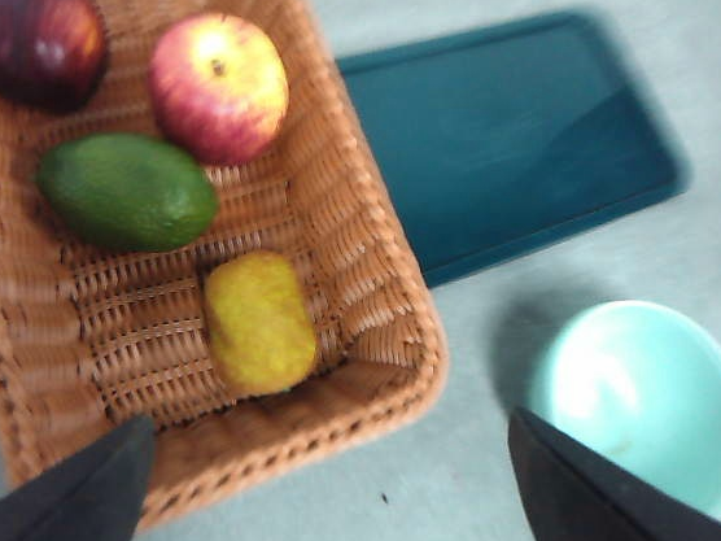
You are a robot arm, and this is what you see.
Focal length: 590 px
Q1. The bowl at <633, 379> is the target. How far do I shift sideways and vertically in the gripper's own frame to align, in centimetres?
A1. Right by 18.7 centimetres; down by 11.5 centimetres

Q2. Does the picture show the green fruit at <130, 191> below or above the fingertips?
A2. Above

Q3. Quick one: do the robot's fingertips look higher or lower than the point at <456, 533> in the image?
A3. Higher

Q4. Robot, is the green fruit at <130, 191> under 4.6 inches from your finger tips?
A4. Nope

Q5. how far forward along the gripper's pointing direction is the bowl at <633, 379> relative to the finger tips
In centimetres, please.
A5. 22.4 centimetres

